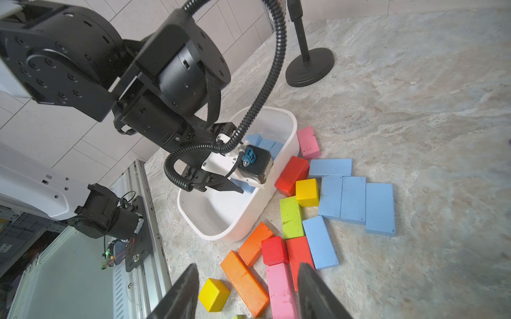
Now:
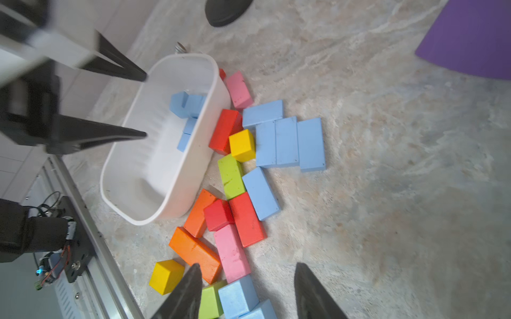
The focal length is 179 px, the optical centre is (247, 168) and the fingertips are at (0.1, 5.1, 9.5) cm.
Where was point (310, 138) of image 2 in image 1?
[379, 201]
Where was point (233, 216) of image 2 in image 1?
[288, 256]
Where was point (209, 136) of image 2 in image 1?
[277, 176]
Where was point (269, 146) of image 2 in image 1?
[334, 199]
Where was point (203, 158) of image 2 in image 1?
[267, 194]
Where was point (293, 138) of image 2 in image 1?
[361, 196]
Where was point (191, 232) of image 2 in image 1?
[244, 259]
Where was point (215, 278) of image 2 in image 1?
[260, 313]
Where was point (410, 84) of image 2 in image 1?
[503, 172]
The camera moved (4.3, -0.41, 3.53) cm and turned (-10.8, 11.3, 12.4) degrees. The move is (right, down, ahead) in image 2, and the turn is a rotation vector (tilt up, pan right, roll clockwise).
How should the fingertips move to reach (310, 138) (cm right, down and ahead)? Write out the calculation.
Same point in image 1: (379, 201)
Lens distortion: small
With the camera's turn undone = (379, 201) rotated by (10.8, -11.3, -12.4) degrees = (331, 143)
Shift in x = 331 - 310 = 21 px
Pixels from centre = 331 - 247 = 84 px
Depth = (focal length * move right - pixels from centre * move ahead) / shift = (179 * 4.3 - 84 * 3.53) / 21 = (769.7 - 296.52) / 21 = 473.18 / 21 = 22.5 cm
Right of the camera: about 7.8 cm
Down from the camera: about -3.6 cm
Offset = (right, down, depth) - fingertips = (7.8, -3.6, 22.5) - (0.1, 5.1, 9.5) = (7.7, -8.7, 13.0) cm
Between the fingers? no
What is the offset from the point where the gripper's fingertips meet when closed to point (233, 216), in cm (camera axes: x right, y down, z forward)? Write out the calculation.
Same point in image 1: (288, 256)
Lens distortion: small
With the camera's turn undone = (288, 256) rotated by (10.8, -11.3, -12.4) degrees = (263, 209)
Shift in x = 263 - 233 = 30 px
Pixels from centre = 263 - 247 = 16 px
Depth = (focal length * move right - pixels from centre * move ahead) / shift = (179 * 4.3 - 16 * 3.53) / 30 = (769.7 - 56.48) / 30 = 713.22 / 30 = 23.8 cm
Right of the camera: about -2.0 cm
Down from the camera: about 5.8 cm
Offset = (right, down, depth) - fingertips = (-2.0, 5.8, 23.8) - (0.1, 5.1, 9.5) = (-2.1, 0.7, 14.3) cm
Between the fingers? no
